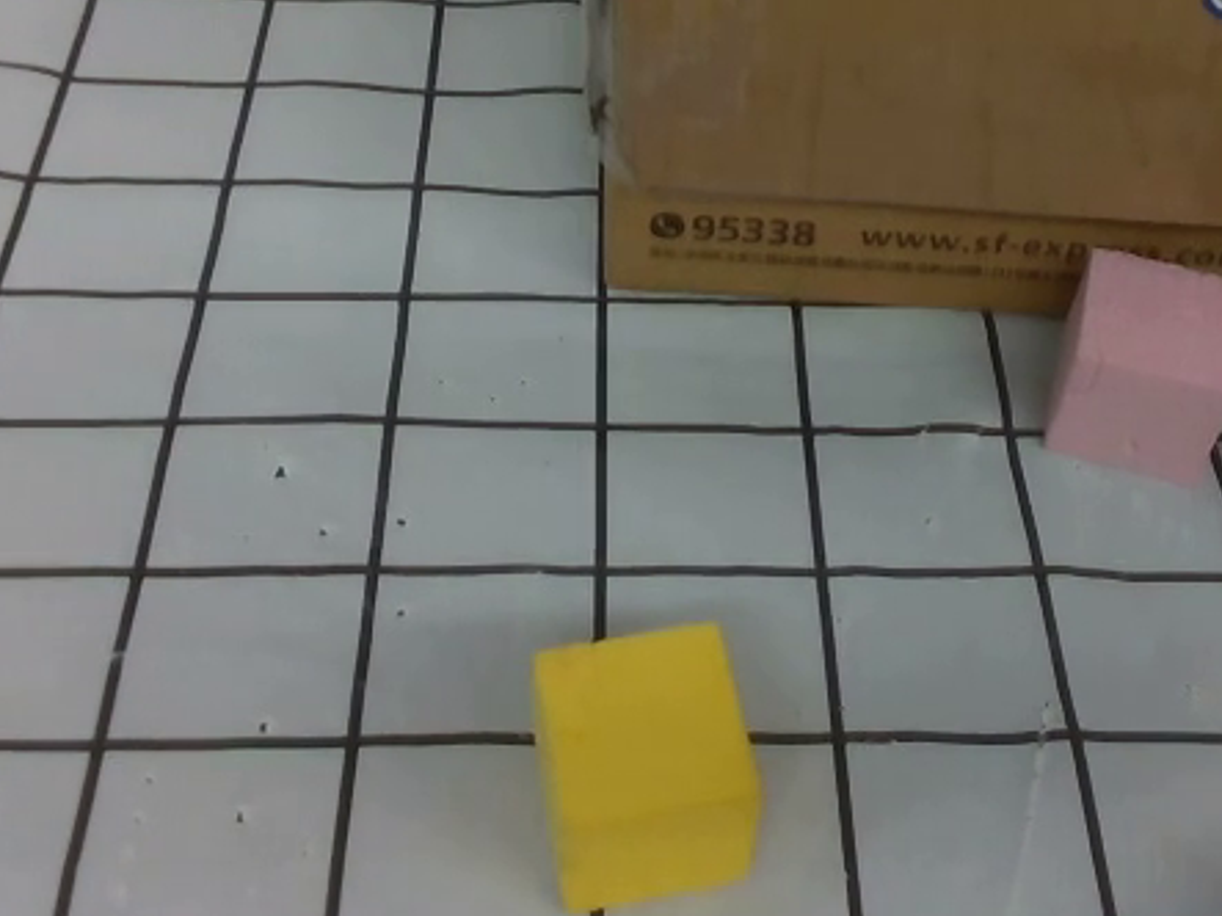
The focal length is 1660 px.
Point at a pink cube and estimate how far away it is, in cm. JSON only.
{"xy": [1154, 335], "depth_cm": 38.9}
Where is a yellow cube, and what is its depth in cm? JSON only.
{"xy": [649, 768], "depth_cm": 30.6}
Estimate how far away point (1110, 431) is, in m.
0.399
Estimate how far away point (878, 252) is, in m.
0.420
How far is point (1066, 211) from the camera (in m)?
0.402
